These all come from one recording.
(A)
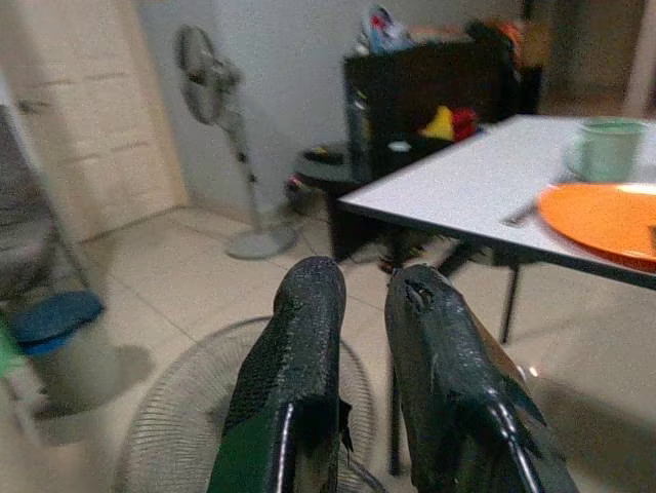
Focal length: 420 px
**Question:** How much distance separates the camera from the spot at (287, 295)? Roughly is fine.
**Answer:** ~79 mm

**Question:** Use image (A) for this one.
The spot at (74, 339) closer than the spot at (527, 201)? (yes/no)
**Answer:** No

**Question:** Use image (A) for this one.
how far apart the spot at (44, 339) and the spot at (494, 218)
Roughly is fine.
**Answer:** ~1076 mm

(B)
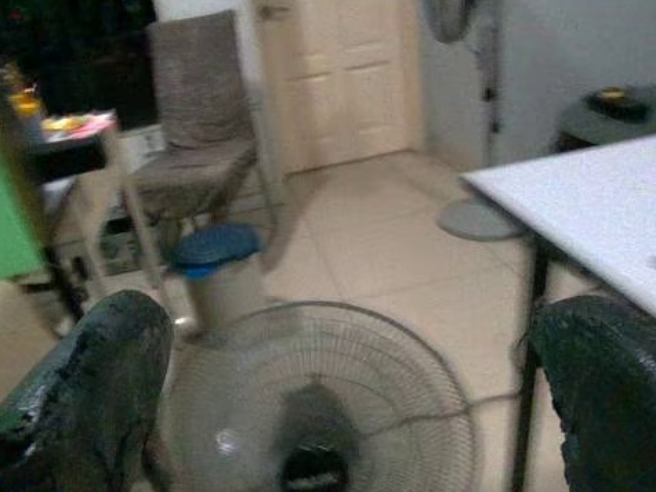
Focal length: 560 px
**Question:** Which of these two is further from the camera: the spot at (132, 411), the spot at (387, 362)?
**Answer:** The spot at (387, 362)

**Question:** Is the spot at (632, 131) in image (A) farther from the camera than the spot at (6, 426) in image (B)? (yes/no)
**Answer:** Yes

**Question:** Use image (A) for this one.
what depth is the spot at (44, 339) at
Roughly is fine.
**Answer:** ~1030 mm

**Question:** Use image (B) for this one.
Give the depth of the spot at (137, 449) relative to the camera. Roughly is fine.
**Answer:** ~73 mm

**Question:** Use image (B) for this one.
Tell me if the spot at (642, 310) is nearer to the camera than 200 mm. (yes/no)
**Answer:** No

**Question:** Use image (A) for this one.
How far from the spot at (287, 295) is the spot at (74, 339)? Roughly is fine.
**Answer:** ~1210 mm

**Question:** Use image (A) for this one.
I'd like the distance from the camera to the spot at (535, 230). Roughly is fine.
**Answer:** ~502 mm

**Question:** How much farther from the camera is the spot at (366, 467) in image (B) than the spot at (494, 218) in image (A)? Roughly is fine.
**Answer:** 226 mm

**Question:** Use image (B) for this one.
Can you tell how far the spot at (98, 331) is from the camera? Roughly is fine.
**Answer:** ~78 mm

